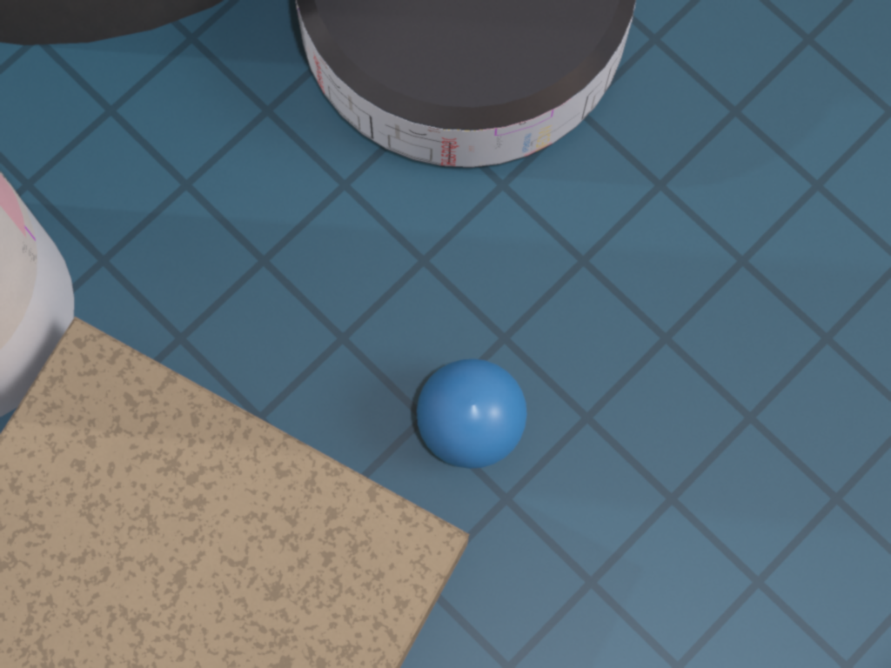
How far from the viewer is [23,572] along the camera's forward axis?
369 mm

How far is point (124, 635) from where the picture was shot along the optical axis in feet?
1.199

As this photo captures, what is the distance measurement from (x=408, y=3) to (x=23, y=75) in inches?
4.21

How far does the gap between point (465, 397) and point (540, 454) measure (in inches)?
1.33

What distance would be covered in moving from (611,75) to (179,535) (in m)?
0.157

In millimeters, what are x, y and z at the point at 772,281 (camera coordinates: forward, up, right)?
(413, 13, 83)

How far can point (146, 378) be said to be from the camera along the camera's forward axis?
380 mm

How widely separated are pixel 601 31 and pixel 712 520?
12.2 cm

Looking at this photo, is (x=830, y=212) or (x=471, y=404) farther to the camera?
(x=830, y=212)

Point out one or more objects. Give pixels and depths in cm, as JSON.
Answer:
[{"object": "ball", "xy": [472, 413], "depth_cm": 37.7}]

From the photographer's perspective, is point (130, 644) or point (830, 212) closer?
point (130, 644)

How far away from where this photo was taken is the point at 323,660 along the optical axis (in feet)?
1.197

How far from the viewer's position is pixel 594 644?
1.282ft

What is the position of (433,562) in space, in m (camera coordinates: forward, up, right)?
(0.370, -0.052, -0.003)

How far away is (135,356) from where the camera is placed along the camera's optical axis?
0.381 m

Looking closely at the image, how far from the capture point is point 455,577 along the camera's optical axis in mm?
394

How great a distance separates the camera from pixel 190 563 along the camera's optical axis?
14.55 inches

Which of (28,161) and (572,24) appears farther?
(28,161)
